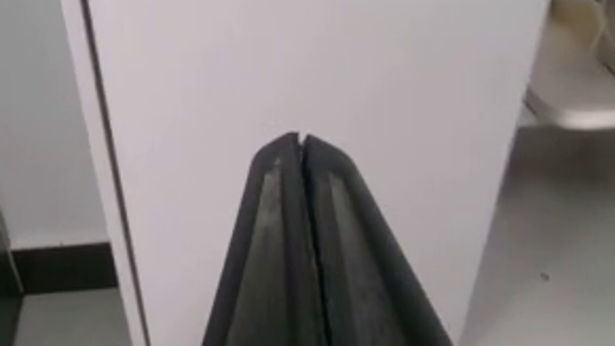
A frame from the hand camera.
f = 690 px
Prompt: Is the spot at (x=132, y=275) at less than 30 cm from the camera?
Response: no

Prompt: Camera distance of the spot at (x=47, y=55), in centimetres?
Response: 62.0 cm

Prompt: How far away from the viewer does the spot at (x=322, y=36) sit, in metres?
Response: 0.363 m

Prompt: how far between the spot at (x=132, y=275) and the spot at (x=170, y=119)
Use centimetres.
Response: 12.6 cm

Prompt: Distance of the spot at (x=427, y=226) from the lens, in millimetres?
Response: 462 mm

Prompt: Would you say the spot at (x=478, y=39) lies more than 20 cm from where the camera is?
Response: yes

